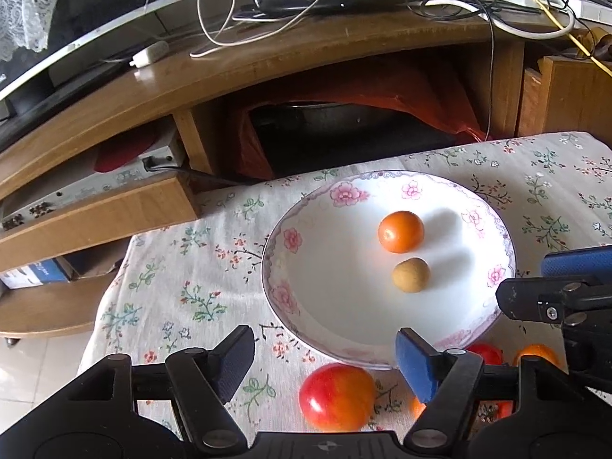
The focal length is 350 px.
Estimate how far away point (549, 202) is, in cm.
28.8
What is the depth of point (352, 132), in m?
0.445
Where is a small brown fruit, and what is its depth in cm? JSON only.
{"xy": [412, 275], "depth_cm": 23.9}
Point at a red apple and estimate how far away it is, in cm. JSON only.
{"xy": [338, 397], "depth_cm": 17.6}
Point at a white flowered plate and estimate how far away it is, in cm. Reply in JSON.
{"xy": [280, 228], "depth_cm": 27.8}
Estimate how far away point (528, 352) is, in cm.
18.5
